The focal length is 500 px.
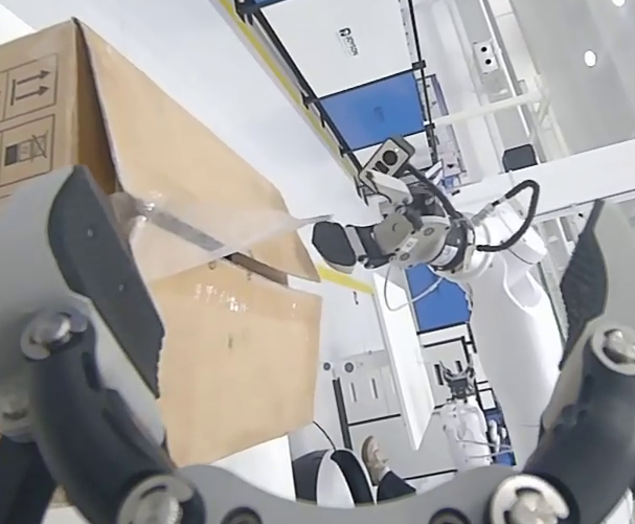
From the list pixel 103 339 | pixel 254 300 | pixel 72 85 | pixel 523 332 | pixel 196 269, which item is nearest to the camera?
pixel 103 339

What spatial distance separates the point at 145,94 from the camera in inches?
12.42

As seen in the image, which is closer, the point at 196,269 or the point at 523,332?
the point at 196,269

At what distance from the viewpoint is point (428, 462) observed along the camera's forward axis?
9.237 feet

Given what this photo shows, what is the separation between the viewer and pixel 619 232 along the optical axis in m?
0.10

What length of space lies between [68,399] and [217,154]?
354 mm

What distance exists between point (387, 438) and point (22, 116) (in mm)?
3043

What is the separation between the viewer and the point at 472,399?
1.98 meters

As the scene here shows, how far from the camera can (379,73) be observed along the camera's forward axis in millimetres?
4289

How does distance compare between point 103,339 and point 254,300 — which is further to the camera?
point 254,300

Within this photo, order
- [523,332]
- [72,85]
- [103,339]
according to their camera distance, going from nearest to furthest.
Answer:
1. [103,339]
2. [72,85]
3. [523,332]

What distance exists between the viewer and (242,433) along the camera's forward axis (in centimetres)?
35.9

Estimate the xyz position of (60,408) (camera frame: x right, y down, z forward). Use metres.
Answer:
(-0.037, 0.021, 0.077)

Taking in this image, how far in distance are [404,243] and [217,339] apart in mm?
224

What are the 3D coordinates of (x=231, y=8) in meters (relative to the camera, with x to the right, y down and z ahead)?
(-0.560, -1.626, 3.038)

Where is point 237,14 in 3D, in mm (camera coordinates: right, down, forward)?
(-534, -1639, 3132)

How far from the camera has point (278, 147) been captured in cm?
354.2

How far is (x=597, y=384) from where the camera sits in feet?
0.26

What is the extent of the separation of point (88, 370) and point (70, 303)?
0.038 feet

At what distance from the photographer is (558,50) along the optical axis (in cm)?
678.0

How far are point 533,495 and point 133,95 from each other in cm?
30.4

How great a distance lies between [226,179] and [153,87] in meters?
0.10
